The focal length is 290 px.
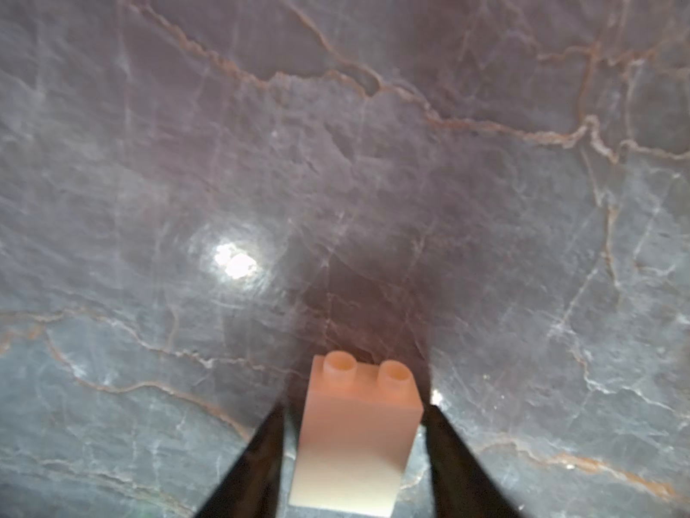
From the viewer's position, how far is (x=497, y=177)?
0.075m

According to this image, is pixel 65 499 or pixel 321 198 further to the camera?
pixel 65 499

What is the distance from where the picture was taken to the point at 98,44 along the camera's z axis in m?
0.069

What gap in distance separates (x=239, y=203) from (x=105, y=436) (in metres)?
0.090

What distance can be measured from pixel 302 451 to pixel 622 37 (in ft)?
0.417

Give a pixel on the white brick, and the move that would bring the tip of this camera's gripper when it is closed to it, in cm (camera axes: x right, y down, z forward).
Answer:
(357, 440), offset (0.0, -0.3, -1.5)

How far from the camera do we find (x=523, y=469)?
0.103m

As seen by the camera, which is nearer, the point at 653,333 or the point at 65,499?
the point at 653,333

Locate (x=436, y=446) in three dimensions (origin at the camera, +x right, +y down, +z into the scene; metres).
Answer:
(0.024, 0.047, 0.077)

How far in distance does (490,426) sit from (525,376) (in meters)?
0.021

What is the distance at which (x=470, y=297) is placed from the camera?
0.085 meters

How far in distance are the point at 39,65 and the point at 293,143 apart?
0.199 feet

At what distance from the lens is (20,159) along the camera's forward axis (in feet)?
0.250

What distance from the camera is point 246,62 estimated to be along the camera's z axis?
0.069 metres

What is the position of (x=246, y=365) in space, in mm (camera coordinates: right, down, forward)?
(-31, 31, 92)

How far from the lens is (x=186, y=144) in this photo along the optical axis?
7.4cm

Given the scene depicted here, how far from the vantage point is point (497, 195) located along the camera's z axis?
77 millimetres
